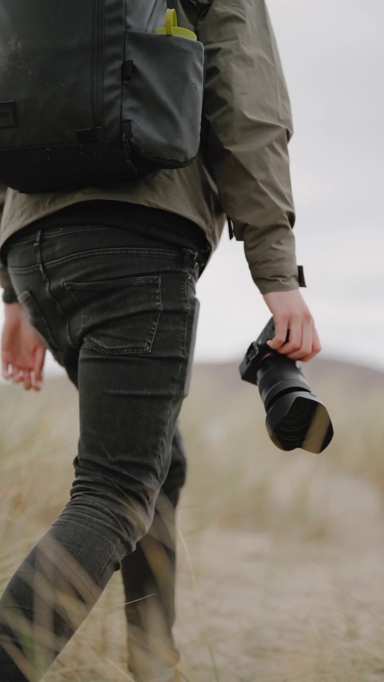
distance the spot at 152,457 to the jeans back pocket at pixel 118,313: 0.25 meters
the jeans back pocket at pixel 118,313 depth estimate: 1.67 meters
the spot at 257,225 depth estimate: 1.82 meters
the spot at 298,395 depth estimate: 1.72 meters
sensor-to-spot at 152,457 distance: 1.69 meters
